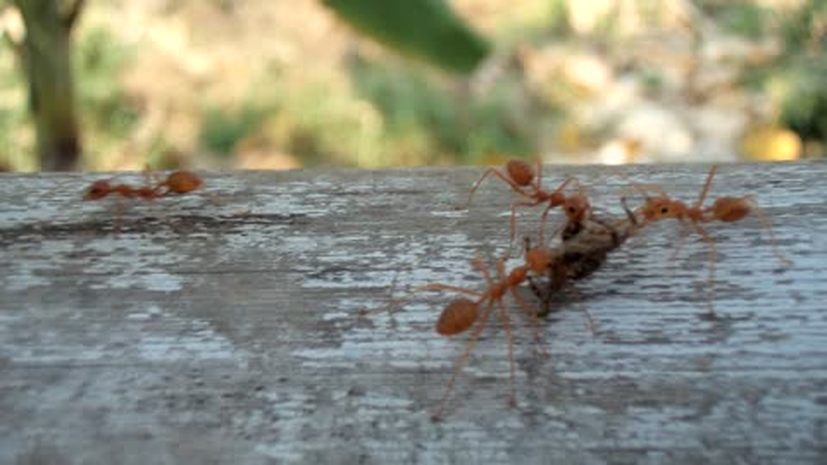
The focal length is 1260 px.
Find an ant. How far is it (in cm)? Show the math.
Pixel: (485, 309)
Opposite edges: (431, 417), (534, 248)
Size in the image = √((534 - 431)² + (417 - 248)²) = 198 px
Real size ≈ 1.4 cm
Distance from the camera = focal length · real size / size in the image = 1260 · 1.4 / 198 = 8.9 cm
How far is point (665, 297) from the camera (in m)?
0.089
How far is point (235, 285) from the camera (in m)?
0.092
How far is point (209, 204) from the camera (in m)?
0.105
